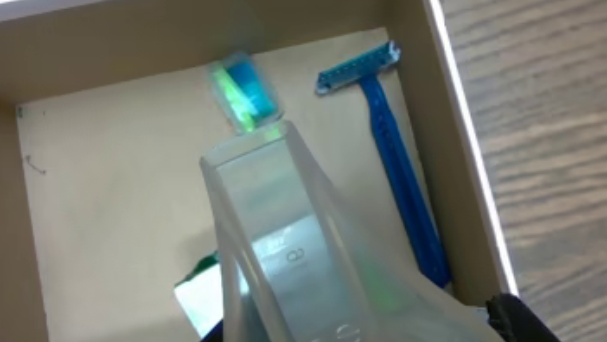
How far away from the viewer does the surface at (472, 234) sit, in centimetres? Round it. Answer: 19
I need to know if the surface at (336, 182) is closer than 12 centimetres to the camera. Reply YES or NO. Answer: NO
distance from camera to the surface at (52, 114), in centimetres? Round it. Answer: 28
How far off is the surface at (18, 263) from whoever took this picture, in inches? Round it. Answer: 10
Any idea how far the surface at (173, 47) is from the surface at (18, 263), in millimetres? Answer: 113
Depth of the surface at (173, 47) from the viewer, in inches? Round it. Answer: 10
